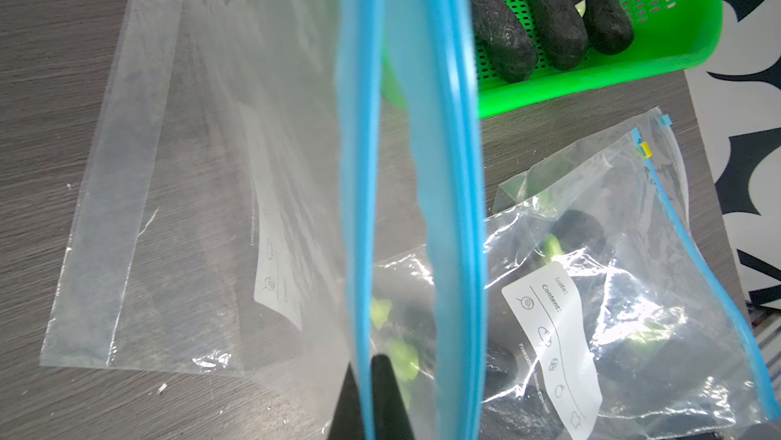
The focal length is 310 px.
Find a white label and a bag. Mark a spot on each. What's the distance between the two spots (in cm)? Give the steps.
White label: at (543, 295), depth ≈ 23.8 cm
Bag: at (624, 358), depth ≈ 27.3 cm
Difference in the image plane ≈ 10.9 cm
Depth difference = 27.3 - 23.8 = 3.5 cm
Straight-line distance = sqrt(difference in the image plane^2 + depth difference^2) = sqrt(10.9^2 + 3.5^2) = 11.4 cm
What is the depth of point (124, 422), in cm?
22.2
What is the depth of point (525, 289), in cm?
24.2
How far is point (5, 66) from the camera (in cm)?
21.4
